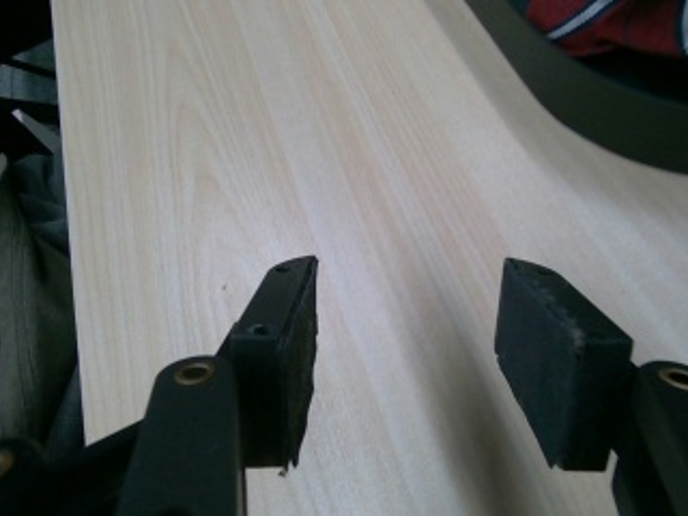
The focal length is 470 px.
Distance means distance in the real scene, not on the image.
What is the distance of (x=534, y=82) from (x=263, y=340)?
13.3 cm

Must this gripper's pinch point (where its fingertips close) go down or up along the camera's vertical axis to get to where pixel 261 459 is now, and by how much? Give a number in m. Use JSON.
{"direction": "down", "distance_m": 0.025}

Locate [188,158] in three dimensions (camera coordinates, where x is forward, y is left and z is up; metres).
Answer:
(0.206, 0.068, 0.044)

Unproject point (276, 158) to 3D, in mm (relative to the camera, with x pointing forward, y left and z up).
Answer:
(188, 27, 40)

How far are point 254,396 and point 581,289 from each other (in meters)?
0.103

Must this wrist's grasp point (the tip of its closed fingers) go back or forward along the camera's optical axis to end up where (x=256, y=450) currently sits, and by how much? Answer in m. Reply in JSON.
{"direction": "back", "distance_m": 0.038}

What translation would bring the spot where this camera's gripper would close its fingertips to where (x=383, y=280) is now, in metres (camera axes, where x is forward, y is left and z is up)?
(0.043, 0.000, -0.001)

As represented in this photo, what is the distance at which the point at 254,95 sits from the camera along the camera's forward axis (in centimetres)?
20.5

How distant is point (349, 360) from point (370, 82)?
0.109 m

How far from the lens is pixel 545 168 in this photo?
14.9cm

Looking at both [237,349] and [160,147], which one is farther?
[160,147]

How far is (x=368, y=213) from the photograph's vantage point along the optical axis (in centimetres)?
16.5

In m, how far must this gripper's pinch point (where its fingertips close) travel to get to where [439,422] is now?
0.049

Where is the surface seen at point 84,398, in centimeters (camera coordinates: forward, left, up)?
(17.9, 9.7, -5.3)

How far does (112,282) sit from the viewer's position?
0.641ft

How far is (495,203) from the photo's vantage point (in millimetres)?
151

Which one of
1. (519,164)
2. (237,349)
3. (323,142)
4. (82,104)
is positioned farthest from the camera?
(82,104)

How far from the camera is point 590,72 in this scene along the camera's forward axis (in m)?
0.122

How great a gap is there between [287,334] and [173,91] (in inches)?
7.54

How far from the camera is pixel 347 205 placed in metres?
0.170

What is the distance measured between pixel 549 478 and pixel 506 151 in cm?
10.1

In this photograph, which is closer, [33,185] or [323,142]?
[323,142]

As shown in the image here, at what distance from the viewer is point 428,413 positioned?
0.446 feet

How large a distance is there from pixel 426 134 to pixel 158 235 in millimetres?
116

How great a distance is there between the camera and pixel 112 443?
6.4 centimetres

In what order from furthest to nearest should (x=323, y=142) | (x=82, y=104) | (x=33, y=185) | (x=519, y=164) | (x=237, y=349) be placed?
(x=33, y=185), (x=82, y=104), (x=323, y=142), (x=519, y=164), (x=237, y=349)

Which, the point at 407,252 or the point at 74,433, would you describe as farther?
the point at 74,433
